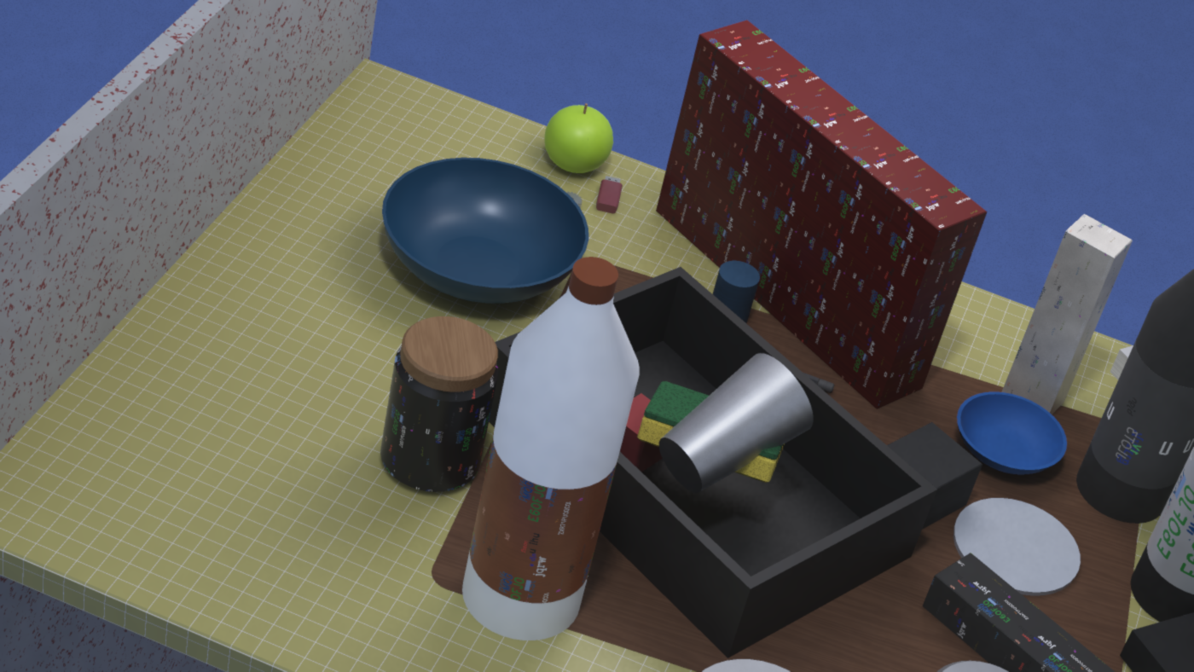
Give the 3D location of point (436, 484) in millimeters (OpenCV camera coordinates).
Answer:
(-122, 113, 1707)

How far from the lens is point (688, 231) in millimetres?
2013

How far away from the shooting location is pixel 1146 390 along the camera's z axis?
5.767 feet

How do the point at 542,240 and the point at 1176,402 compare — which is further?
the point at 542,240

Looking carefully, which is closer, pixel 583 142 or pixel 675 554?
pixel 675 554

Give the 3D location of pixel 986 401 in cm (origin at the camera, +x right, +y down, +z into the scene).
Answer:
(32.8, 5.5, 189.1)

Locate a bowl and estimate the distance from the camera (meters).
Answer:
(483, 228), 1.970 meters

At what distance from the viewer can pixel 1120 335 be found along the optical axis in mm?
3273

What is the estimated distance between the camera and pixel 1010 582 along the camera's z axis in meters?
1.751

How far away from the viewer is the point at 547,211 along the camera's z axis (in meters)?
1.967

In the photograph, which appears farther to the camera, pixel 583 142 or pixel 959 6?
pixel 959 6

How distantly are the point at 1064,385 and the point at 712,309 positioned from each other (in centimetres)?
31.5

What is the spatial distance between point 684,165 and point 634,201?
0.260 feet

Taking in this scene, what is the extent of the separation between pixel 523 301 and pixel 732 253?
19.7 cm

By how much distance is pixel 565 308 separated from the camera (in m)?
1.467

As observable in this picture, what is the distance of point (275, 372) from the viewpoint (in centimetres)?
179.0

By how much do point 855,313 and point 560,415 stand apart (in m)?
0.463

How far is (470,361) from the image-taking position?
165.9 centimetres
